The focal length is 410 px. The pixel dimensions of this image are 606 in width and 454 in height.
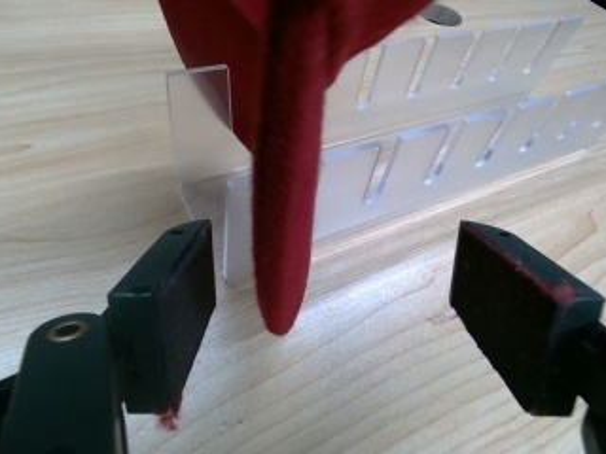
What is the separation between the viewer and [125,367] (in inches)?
2.82

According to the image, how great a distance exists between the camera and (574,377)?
0.241 feet

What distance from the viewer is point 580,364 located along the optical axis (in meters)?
0.07

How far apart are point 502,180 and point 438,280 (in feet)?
0.37

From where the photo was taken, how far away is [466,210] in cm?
28.2

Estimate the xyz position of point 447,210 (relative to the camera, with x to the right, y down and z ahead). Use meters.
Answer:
(0.098, -0.011, 0.279)

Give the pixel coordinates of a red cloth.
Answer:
(281, 190)

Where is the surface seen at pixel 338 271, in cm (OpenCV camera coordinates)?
(2.0, 2.6, 23.7)

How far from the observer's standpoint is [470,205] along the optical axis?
286mm

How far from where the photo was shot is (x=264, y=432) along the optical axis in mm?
181

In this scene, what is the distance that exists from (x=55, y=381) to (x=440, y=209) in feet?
0.85

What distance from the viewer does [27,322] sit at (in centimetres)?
17.6

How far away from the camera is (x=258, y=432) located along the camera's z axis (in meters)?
0.18

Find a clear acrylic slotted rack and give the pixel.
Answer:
[464, 142]

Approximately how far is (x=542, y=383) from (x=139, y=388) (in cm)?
7.3
